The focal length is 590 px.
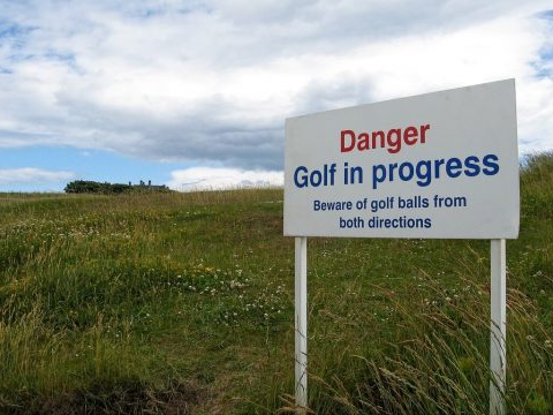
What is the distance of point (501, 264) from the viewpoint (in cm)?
359

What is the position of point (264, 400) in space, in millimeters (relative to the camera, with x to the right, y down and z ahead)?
(-91, 1460, 4466)

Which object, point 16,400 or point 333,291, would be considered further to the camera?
point 333,291

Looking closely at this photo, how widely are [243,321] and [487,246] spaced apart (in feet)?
15.5

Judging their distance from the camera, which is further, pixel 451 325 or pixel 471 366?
pixel 451 325

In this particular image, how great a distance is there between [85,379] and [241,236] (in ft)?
23.1

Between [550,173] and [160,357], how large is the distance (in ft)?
37.3

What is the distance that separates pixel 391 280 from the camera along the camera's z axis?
7866 millimetres

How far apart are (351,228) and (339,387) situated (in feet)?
3.77

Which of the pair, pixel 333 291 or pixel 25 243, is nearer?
pixel 333 291

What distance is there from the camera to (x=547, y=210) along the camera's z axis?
1082 centimetres

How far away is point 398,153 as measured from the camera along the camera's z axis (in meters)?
4.07

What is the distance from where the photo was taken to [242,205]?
1578 cm

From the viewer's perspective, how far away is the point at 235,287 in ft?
26.6

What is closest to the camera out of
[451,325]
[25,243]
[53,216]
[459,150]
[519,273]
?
[459,150]

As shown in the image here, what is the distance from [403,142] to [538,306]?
309cm

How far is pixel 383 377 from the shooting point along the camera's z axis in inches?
167

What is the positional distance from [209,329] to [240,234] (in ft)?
18.7

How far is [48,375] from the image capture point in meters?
5.09

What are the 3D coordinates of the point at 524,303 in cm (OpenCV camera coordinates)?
(208, 81, 493)

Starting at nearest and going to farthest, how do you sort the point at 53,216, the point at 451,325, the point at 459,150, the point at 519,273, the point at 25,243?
1. the point at 459,150
2. the point at 451,325
3. the point at 519,273
4. the point at 25,243
5. the point at 53,216

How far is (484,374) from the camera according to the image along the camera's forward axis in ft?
12.6

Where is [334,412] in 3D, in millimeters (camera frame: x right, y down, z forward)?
(409, 1437, 4143)
